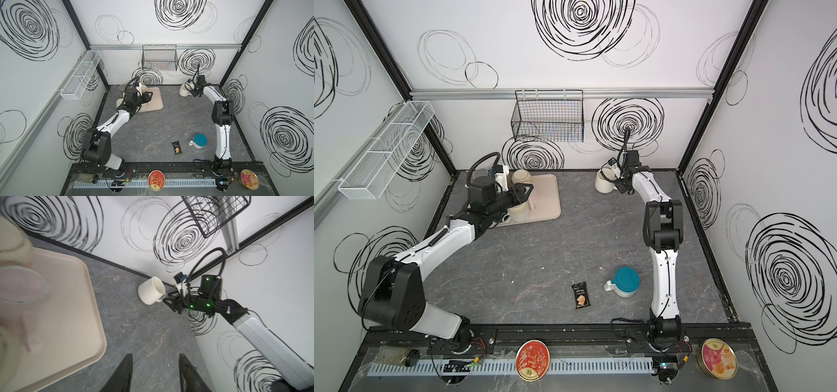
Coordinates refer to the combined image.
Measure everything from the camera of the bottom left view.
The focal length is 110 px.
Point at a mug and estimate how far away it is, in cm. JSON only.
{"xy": [151, 293], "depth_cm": 42.5}
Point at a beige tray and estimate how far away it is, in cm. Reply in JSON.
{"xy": [68, 315], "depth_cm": 24.9}
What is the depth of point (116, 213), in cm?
33.0
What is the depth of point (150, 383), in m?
0.327
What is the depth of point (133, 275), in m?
0.498
